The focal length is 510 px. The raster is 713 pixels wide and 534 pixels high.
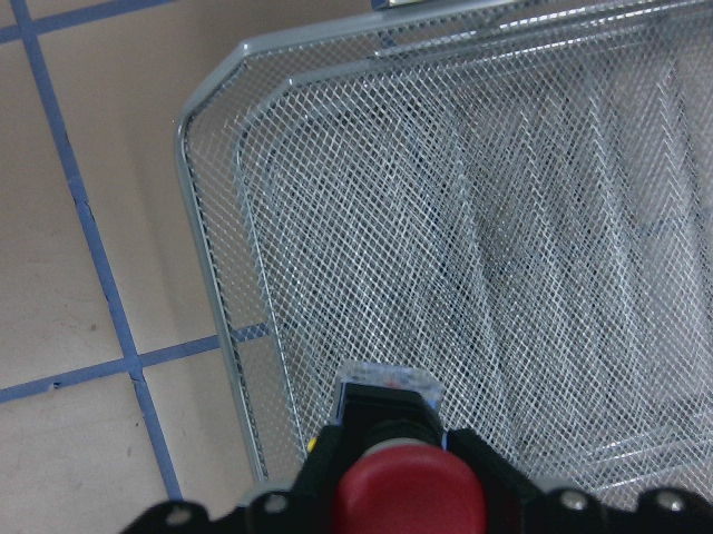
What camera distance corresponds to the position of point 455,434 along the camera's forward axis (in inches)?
5.87

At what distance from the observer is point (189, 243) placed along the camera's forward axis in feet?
1.19

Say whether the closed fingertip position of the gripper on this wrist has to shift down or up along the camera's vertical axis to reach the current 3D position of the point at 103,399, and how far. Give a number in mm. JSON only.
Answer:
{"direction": "down", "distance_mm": 39}

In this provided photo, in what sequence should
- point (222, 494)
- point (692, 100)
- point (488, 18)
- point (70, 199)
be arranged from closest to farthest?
1. point (488, 18)
2. point (692, 100)
3. point (70, 199)
4. point (222, 494)

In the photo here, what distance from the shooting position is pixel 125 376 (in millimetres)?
373

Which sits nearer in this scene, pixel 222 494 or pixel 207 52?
pixel 207 52

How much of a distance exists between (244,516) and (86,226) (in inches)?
12.24

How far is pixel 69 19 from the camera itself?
0.34 metres

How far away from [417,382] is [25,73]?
1.118 feet

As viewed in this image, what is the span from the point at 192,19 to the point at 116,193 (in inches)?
5.08

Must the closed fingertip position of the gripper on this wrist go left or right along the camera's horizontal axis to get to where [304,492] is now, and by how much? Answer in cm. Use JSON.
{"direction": "left", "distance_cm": 2.4}

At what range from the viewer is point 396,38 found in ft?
0.73

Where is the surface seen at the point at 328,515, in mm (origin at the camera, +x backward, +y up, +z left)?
(-120, -59, 8)

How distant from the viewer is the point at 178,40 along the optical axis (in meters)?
0.35

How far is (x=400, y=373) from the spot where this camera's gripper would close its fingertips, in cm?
3.3

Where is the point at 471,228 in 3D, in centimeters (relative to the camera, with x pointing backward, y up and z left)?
(-33.1, 2.2, -7.0)

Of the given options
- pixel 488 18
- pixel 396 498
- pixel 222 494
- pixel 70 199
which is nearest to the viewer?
pixel 396 498

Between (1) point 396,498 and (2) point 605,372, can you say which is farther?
(2) point 605,372

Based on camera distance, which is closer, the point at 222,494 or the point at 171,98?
the point at 171,98

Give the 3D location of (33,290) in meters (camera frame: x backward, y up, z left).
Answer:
(-0.361, -0.019, 0.232)

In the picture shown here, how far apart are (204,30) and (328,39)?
7.69 inches

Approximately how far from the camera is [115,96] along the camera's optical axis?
350 mm

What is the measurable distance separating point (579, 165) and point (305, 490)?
0.932 feet

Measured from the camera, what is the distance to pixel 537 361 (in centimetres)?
34.0

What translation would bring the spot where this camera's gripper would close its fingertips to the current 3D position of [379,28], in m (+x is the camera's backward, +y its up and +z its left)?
(-0.045, 0.154, 0.004)

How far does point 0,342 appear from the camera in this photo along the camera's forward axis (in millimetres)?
364

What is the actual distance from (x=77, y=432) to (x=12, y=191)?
0.18 m
